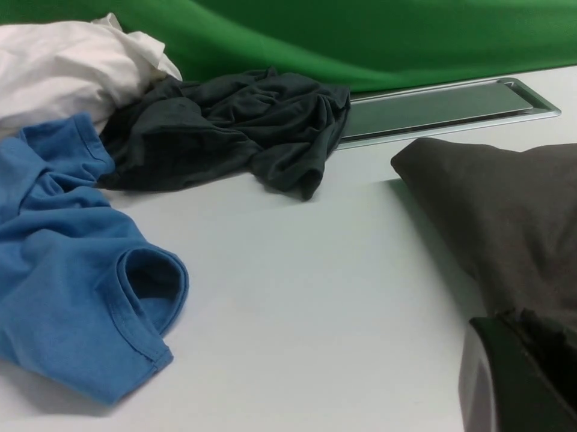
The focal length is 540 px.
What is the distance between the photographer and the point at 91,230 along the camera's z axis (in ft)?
1.368

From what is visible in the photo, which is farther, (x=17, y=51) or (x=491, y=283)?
(x=17, y=51)

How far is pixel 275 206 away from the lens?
1.550ft

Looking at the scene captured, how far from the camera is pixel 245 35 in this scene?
0.606 metres

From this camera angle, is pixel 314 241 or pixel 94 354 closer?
pixel 94 354

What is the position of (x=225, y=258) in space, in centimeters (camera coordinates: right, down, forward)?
(-4.8, 3.3, 42.0)

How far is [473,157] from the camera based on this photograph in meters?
0.411

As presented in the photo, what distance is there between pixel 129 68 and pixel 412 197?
0.974 feet

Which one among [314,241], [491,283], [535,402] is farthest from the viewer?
[314,241]

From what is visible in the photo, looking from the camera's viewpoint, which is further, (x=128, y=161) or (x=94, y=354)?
(x=128, y=161)

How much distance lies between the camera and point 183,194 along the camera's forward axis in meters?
0.511

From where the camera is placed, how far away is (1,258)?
0.370 m

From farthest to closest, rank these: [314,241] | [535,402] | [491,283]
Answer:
[314,241], [491,283], [535,402]

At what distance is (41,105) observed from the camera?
1.618 feet

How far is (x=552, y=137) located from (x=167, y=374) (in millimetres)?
411

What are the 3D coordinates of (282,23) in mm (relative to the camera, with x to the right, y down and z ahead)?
(-6, -213, 606)

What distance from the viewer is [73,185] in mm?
465

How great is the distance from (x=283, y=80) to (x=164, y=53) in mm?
140

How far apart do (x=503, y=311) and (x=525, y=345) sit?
21.1 cm

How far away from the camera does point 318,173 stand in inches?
18.76

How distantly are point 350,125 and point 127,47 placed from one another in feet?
0.786

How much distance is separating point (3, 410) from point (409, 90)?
0.523 meters

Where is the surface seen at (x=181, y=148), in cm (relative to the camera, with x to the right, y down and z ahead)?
(-9.8, -6.2, 50.5)
